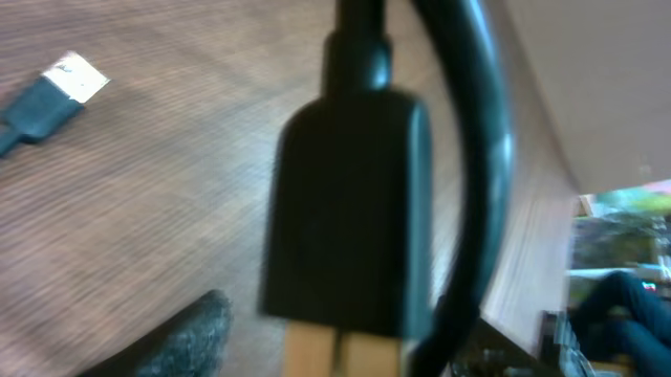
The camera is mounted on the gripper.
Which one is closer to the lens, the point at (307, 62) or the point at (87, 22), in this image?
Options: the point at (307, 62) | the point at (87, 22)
the point at (87, 22)
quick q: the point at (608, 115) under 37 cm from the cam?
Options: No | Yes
No
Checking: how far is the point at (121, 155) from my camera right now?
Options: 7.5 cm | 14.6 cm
14.6 cm
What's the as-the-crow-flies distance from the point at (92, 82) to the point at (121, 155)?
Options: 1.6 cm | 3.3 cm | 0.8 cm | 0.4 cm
3.3 cm
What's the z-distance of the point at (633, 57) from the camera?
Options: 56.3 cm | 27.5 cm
56.3 cm
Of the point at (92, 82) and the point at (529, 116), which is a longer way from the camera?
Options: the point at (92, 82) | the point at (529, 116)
the point at (529, 116)
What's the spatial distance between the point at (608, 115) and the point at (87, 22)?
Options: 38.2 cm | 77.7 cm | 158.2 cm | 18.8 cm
77.7 cm
